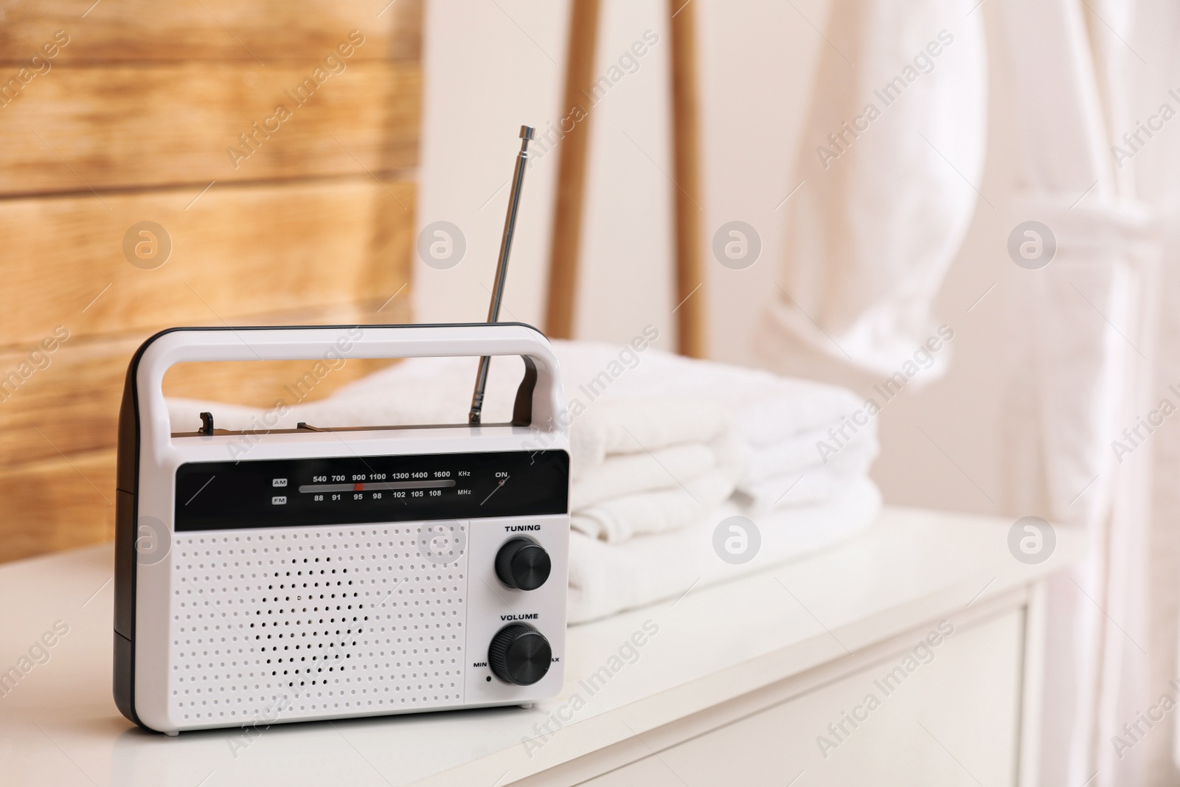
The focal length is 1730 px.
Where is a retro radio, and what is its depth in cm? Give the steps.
Position in the image: (341, 542)
Endpoints: (119, 594), (568, 485)
Span in the image = √((568 - 119)² + (594 - 485)²) = 462 px
True span ≈ 23.0 cm
Distance from the camera = focal length × true span / span in the image = 1730 × 23.0 / 462 = 86.1 cm
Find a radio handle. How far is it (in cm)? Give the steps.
Position in the image: (347, 347)
Endpoints: (127, 372), (556, 358)
Span in the image = √((556 - 127)² + (372 - 358)²) = 429 px
True span ≈ 21.2 cm
Distance from the camera = focal length × true span / span in the image = 1730 × 21.2 / 429 = 85.5 cm
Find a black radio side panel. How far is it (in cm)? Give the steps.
Position in the image: (127, 549)
Endpoints: (127, 715), (144, 344)
Span in the image = √((144 - 127)² + (715 - 344)²) = 371 px
True span ≈ 18.1 cm
Distance from the camera = focal length × true span / span in the image = 1730 × 18.1 / 371 = 84.4 cm
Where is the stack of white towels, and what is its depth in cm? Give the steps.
Position in the image: (648, 459)
Endpoints: (170, 400), (878, 495)
Span in the image = √((878 - 170)² + (495 - 400)²) = 714 px
True span ≈ 46.9 cm
Distance from the camera = focal length × true span / span in the image = 1730 × 46.9 / 714 = 113.6 cm
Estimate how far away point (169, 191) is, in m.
1.304
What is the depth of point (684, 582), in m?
1.104
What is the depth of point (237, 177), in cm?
135.3
